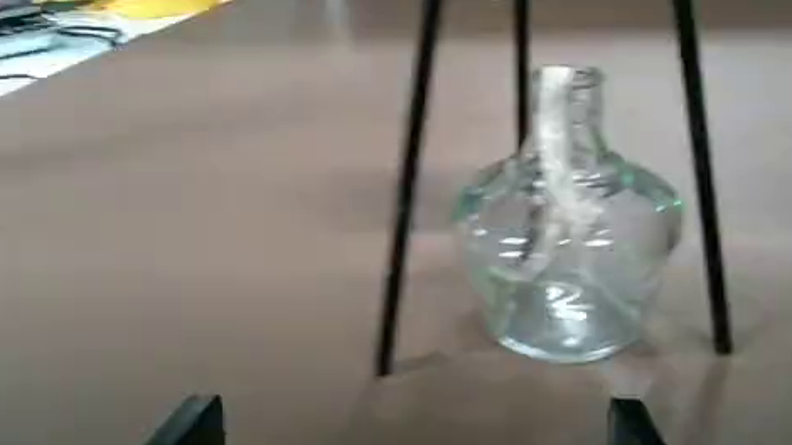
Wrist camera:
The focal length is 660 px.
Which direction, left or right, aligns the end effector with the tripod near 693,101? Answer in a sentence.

Compared with the jaws, the tripod near 693,101 is off to the right.

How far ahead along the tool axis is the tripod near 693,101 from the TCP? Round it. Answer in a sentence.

Along the gripper's pointing direction, the tripod near 693,101 lies ahead of the fingertips by 5 centimetres.

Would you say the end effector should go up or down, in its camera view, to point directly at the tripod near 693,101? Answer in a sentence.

Judging by the wrist camera, the tool tip reaches alignment with the tripod near 693,101 by moving up.

